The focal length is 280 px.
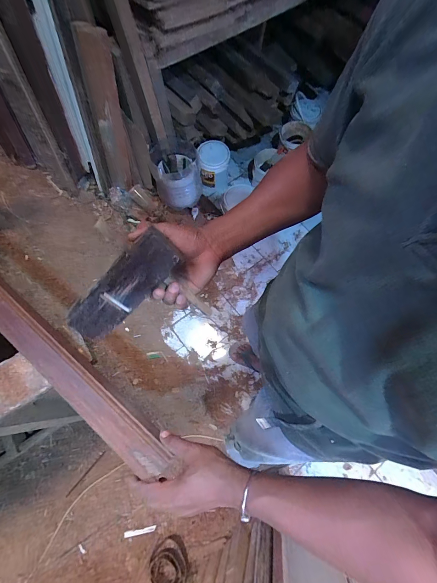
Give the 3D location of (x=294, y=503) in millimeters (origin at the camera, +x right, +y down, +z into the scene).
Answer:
(86, 240, 315)

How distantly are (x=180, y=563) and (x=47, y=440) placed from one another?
2.197 feet

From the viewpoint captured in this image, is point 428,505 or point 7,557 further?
point 7,557

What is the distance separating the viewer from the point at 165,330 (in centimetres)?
137.5

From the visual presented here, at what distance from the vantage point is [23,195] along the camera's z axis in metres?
1.446

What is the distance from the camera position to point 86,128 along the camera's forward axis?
128.9 cm

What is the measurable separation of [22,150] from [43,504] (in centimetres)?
168.4

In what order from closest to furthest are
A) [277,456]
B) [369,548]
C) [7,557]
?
[369,548] < [277,456] < [7,557]

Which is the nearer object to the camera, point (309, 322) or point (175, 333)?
point (309, 322)

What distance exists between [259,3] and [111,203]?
3.558ft

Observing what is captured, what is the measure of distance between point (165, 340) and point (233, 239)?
40.26 inches

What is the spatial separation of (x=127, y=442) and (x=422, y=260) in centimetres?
42.6

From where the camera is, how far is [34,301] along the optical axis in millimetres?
1246

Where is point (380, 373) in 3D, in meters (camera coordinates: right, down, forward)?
(0.128, 0.065, 0.220)

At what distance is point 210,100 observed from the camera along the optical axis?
123.5 centimetres

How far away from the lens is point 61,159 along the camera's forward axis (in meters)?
1.443

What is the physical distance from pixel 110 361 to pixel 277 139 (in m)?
1.629

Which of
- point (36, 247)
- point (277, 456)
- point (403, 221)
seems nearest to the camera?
point (403, 221)

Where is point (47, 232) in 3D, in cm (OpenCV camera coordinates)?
(-88.1, -30.4, 143.5)

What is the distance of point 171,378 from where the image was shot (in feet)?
4.156

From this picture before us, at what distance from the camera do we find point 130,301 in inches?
15.72

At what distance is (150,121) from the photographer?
128.3 centimetres

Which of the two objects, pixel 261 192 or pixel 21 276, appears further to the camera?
pixel 21 276
